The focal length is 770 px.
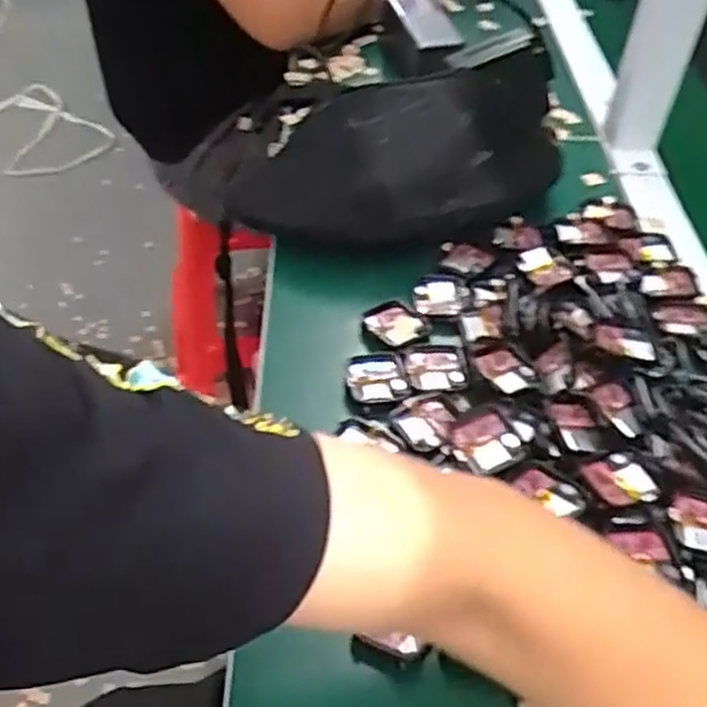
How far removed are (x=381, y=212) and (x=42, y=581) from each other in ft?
1.277

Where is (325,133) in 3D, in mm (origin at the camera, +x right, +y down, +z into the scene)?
(-23, -182, 646)

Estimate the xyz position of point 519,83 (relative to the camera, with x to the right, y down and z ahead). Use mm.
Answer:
(137, -223, 653)

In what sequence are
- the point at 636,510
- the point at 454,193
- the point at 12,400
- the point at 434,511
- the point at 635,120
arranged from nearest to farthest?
the point at 12,400 < the point at 434,511 < the point at 636,510 < the point at 454,193 < the point at 635,120

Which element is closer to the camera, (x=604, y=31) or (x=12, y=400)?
(x=12, y=400)

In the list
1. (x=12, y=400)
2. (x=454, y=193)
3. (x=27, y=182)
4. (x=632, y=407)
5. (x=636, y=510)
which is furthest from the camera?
(x=27, y=182)

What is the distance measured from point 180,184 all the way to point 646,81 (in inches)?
28.96

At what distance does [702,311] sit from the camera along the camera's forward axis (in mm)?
558

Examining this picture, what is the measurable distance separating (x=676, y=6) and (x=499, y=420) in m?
0.405

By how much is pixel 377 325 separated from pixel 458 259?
0.320 feet

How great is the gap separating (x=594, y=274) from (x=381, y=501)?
35.2cm

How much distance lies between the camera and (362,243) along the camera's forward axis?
1.937 feet

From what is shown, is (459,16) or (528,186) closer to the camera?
(528,186)

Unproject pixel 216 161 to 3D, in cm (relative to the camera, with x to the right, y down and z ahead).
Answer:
(-19.3, -27.0, 108.8)

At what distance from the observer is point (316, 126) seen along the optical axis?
0.658 metres

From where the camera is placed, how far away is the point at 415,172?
0.560 meters

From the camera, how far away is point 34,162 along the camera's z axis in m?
2.111

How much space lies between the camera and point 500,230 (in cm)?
61.8

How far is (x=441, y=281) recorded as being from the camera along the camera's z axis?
0.572 meters

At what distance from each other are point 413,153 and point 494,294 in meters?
0.123

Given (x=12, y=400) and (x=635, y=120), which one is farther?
(x=635, y=120)

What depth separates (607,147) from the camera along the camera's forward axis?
723 millimetres

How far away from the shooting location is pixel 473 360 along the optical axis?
1.664ft
